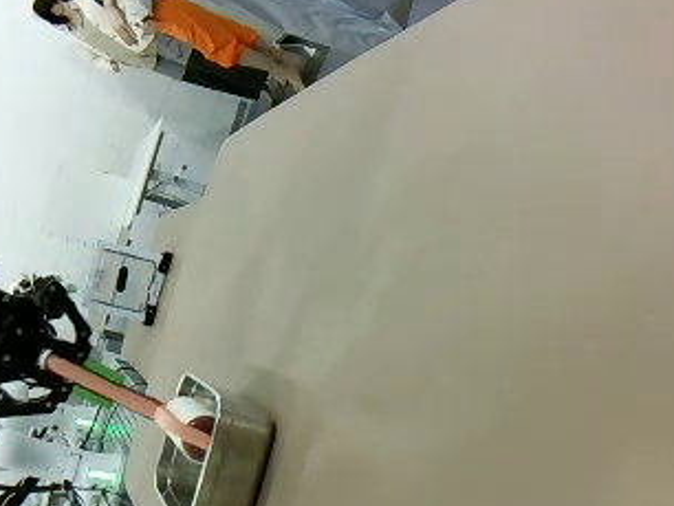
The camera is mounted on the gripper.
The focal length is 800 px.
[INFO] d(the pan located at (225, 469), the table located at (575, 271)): 37.7 cm.
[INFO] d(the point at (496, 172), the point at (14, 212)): 470.7 cm.
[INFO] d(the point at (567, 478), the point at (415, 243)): 24.5 cm.
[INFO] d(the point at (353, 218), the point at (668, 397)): 40.4 cm.
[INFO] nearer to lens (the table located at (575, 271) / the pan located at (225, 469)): The table.
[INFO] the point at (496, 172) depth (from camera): 47.8 cm.
